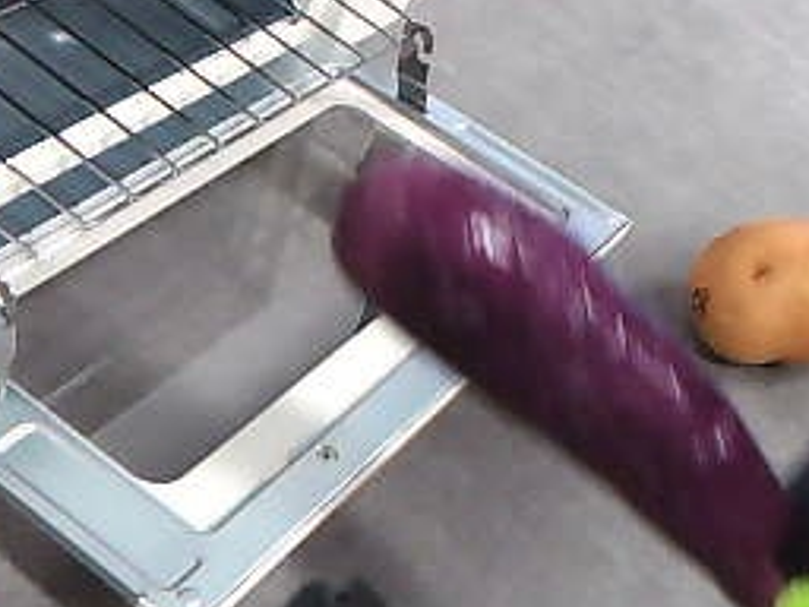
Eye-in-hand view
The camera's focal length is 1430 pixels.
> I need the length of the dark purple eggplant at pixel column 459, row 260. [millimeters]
126
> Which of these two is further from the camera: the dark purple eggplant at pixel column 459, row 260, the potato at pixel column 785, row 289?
potato
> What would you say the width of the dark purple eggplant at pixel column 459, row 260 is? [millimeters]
36
